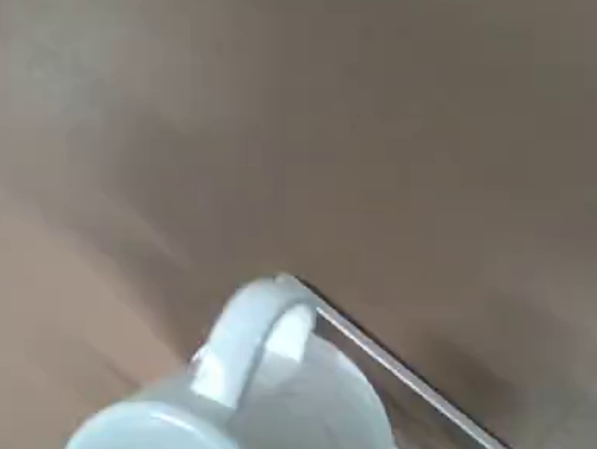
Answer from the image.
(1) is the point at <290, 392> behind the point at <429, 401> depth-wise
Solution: no
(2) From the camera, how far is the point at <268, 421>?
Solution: 14.6 cm
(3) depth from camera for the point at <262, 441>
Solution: 14.0 cm
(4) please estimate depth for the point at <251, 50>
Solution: 28.0 cm
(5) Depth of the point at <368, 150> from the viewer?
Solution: 27.4 cm
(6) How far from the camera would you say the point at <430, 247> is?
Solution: 27.3 cm
